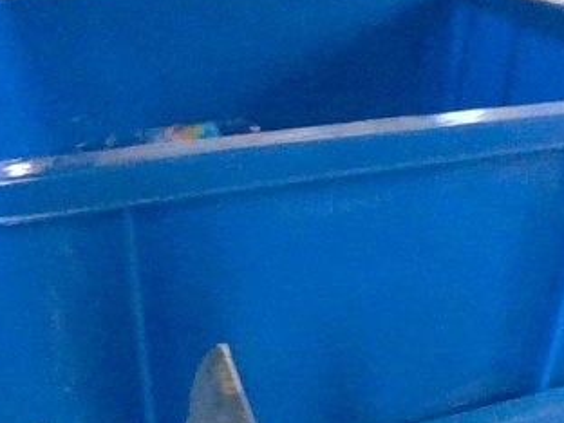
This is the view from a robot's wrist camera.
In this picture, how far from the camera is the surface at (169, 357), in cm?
27.1 cm
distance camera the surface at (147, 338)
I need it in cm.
26.4 cm
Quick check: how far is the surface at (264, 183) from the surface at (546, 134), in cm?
11.6 cm
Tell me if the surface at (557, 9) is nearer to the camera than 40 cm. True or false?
false
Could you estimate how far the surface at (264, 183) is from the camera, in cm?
24.6 cm
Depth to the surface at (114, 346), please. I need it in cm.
26.1 cm
